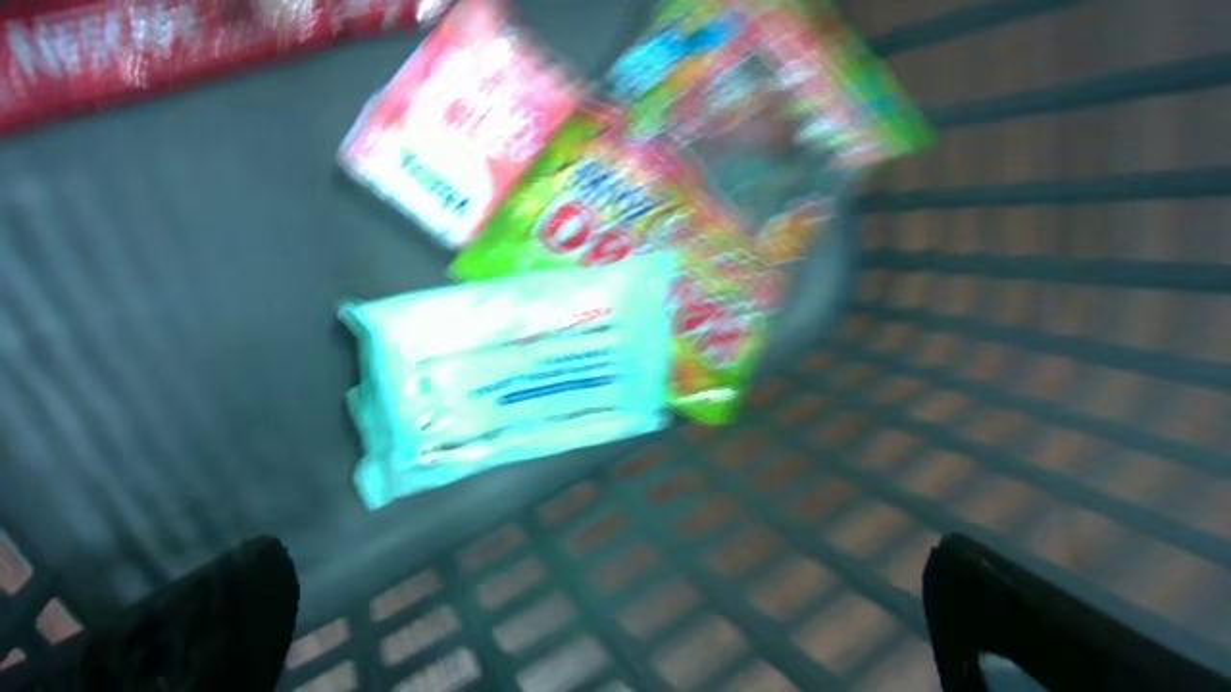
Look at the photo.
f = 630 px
<question>The packet at (514, 364), length end to end in centimetres? Format: JSON</question>
<answer>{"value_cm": 12.7}</answer>
